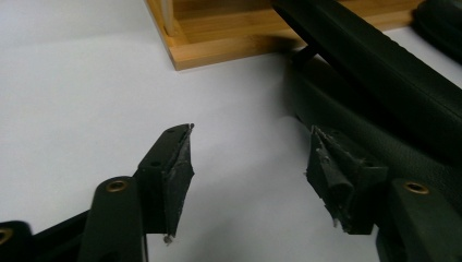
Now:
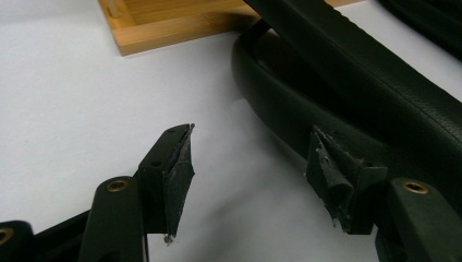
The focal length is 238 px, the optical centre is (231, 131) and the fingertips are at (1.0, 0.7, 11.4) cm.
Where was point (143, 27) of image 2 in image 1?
[196, 46]
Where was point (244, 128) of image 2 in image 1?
[289, 144]
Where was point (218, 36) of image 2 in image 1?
[263, 56]
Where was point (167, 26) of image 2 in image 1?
[217, 46]
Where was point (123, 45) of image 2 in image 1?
[179, 61]
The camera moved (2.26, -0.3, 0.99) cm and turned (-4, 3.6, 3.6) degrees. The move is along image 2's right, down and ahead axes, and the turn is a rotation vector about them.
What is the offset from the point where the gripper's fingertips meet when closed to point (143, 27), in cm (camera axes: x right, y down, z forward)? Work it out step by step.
Match in image 1: (196, 46)
Lens distortion: small
Corrected for the turn = (196, 46) rotated by (4, -3.6, -3.6) degrees = (173, 29)
Disparity in x = 173 - 143 = 30 px
Pixels from centre = 173 - 231 = -58 px
Depth = (focal length * move right - pixels from centre * move ahead) / disparity = (238 * 2.26 - (-58) * 0.99) / 30 = (537.88 - (-57.42)) / 30 = 595.3 / 30 = 19.8 cm
Right of the camera = (x - centre x) * depth / focal length = (143 - 231) * 19.8 / 238 = -7.3 cm
Down from the camera = (y - centre y) * depth / focal length = (27 - 131) * 19.8 / 238 = -8.7 cm
Offset = (right, down, depth) - fingertips = (-7.3, -8.7, 19.8) - (1.0, 0.7, 11.4) = (-8.3, -9.4, 8.4) cm
Between the fingers? no
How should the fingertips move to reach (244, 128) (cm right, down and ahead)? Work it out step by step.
Match in image 1: (289, 144)
Lens distortion: small
Corrected for the turn = (289, 144) rotated by (4, -3.6, -3.6) degrees = (274, 124)
Disparity in x = 274 - 244 = 30 px
Pixels from centre = 274 - 231 = 43 px
Depth = (focal length * move right - pixels from centre * move ahead) / disparity = (238 * 2.26 - 43 * 0.99) / 30 = (537.88 - 42.57) / 30 = 495.31 / 30 = 16.5 cm
Right of the camera = (x - centre x) * depth / focal length = (244 - 231) * 16.5 / 238 = 0.9 cm
Down from the camera = (y - centre y) * depth / focal length = (128 - 131) * 16.5 / 238 = -0.2 cm
Offset = (right, down, depth) - fingertips = (0.9, -0.2, 16.5) - (1.0, 0.7, 11.4) = (-0.1, -0.9, 5.1) cm
Between the fingers? no
